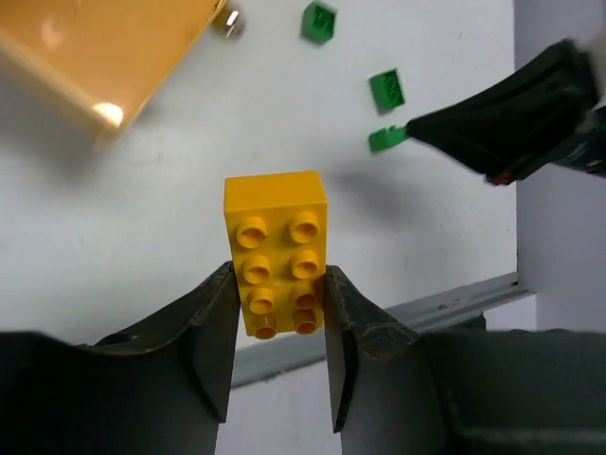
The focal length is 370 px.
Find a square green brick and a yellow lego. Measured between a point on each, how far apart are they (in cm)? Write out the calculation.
Square green brick: pixel (318, 16), depth ≈ 41.5 cm
Yellow lego: pixel (276, 212), depth ≈ 12.0 cm
Offset across the image ≈ 23.8 cm
Depth offset = 41.5 − 12.0 = 29.5 cm
Distance = √(offset across the image² + depth offset²) = √(23.8² + 29.5²) = 37.9 cm
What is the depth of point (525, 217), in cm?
74.3
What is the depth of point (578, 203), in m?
0.668
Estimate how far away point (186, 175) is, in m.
0.363
